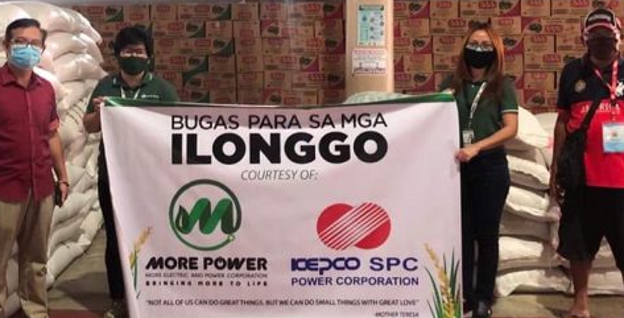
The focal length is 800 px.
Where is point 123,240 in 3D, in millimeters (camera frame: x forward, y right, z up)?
(4059, -964, -418)

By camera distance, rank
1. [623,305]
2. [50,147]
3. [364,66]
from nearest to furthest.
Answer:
[50,147] → [623,305] → [364,66]

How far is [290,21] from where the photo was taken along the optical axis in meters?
8.04

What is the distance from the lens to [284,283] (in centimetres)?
411

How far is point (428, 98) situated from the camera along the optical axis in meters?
4.02

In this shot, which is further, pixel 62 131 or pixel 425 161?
pixel 62 131

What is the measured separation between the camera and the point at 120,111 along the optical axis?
13.2 feet

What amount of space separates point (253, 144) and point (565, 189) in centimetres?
158

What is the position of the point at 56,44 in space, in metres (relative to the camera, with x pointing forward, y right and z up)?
(5.27, -1.69, 0.76)

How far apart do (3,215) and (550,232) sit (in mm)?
3031

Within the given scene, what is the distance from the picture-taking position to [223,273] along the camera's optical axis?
13.4ft

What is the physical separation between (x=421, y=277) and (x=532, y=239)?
103cm

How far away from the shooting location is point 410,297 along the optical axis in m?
4.11

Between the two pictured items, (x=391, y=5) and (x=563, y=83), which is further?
(x=391, y=5)

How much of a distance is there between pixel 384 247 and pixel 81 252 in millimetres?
2542

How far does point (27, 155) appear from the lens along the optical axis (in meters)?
3.71

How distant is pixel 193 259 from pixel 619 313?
7.77 feet

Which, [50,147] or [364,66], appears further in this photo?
[364,66]

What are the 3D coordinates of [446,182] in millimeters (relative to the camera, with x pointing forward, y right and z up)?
(4035, 669, -119)

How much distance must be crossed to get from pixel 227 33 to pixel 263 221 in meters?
4.48

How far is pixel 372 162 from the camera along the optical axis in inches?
159

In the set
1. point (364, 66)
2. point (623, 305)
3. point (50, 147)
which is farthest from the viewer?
point (364, 66)

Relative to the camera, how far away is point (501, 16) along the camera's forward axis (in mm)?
8022
